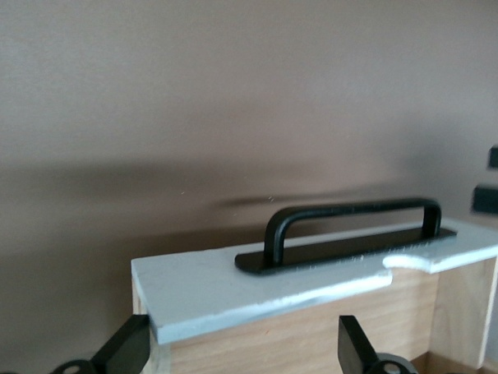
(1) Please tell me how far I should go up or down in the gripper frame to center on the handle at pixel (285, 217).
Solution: Move 4.7 cm up.
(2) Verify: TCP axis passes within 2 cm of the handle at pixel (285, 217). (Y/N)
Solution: N
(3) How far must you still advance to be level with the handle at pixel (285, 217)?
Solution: 4.9 cm in the pointing direction.
